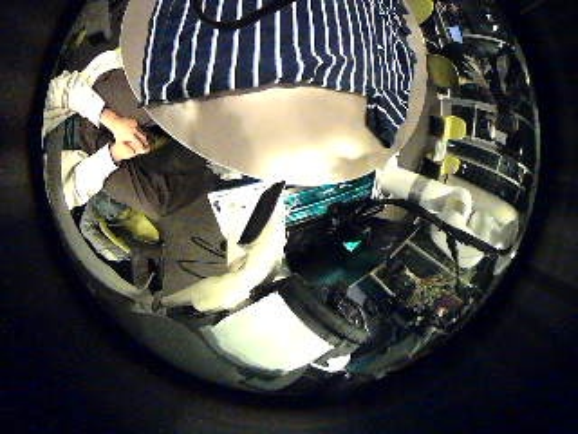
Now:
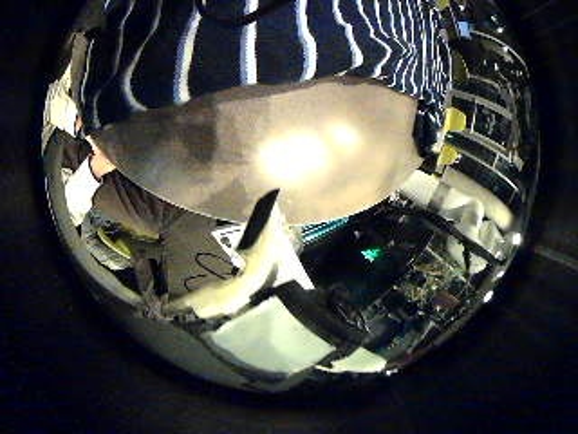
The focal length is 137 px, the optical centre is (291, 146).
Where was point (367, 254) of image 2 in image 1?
[348, 246]
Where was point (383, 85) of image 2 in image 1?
[316, 87]
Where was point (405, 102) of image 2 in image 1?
[344, 97]
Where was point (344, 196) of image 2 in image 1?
[296, 163]
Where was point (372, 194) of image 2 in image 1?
[329, 171]
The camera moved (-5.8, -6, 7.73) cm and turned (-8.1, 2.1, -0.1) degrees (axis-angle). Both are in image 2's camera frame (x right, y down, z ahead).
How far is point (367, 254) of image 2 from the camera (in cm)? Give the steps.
Same point in image 1: (348, 246)
Lens distortion: too large to triangulate
Depth: about 27.4 cm
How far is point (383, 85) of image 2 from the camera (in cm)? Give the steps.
Same point in image 1: (316, 87)
Lens distortion: too large to triangulate
Depth: about 11.0 cm
